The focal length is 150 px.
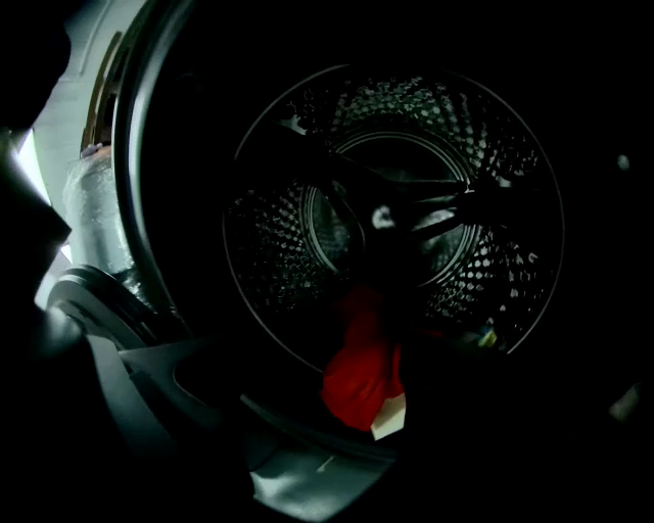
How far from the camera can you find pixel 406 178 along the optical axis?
357mm

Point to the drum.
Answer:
(491, 276)

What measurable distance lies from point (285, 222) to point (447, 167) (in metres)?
0.476

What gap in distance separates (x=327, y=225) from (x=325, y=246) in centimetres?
7.9

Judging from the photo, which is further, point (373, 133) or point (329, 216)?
point (329, 216)

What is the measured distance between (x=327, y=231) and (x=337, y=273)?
0.158 meters

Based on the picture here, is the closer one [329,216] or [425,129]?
[425,129]

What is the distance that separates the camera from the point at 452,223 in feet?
1.174

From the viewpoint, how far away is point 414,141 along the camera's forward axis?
318 millimetres

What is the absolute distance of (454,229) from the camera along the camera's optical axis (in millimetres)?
366

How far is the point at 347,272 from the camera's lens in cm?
54.9

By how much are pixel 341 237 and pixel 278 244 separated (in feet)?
0.678

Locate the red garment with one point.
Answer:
(361, 374)

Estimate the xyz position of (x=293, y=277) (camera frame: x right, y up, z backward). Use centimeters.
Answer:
(-9.6, -5.0, -44.6)

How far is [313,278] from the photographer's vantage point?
50.8cm

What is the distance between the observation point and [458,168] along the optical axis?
300mm

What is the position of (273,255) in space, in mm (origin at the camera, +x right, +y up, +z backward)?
(-141, 12, -396)

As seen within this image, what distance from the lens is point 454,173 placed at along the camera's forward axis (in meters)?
0.309
